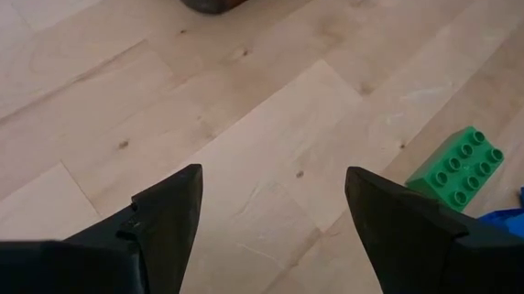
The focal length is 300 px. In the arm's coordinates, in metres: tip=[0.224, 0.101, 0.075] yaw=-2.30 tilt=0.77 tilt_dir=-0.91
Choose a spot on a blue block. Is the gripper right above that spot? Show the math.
Blue block: at (523, 212)
Where the gripper would land: (240, 217)
Gap right in the picture: about 0.181 m
Gap up in the picture: about 0.003 m
Picture right, in the arm's axes = (cos(yaw), sin(yaw)) = (cos(-2.30), sin(-2.30)) = (-0.666, -0.746)
Picture up, in the arm's axes = (-sin(yaw), cos(yaw)) = (0.746, -0.666)
Move = gap right * picture right + gap up * picture up = 0.181 * (-0.666, -0.746) + 0.003 * (0.746, -0.666) = (-0.118, -0.137) m
Target = tip + move = (0.224, 0.101) + (-0.118, -0.137) = (0.106, -0.036) m
Distance to move = sqrt((-0.118)^2 + (-0.137)^2) = 0.181 m
Lined up (within 0.02 m)? 0.181 >= 0.02, so no
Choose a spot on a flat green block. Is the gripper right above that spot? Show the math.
Flat green block: at (456, 168)
Where the gripper would land: (240, 217)
Gap right in the picture: about 0.148 m
Gap up in the picture: about 0.033 m
Picture right, in the arm's axes = (cos(yaw), sin(yaw)) = (cos(-2.30), sin(-2.30)) = (-0.666, -0.746)
Picture up, in the arm's axes = (-sin(yaw), cos(yaw)) = (0.746, -0.666)
Move = gap right * picture right + gap up * picture up = 0.148 * (-0.666, -0.746) + 0.033 * (0.746, -0.666) = (-0.074, -0.132) m
Target = tip + move = (0.224, 0.101) + (-0.074, -0.132) = (0.150, -0.031) m
Distance to move = sqrt((-0.074)^2 + (-0.132)^2) = 0.151 m
Lined up (within 0.02 m)? 0.151 >= 0.02, so no
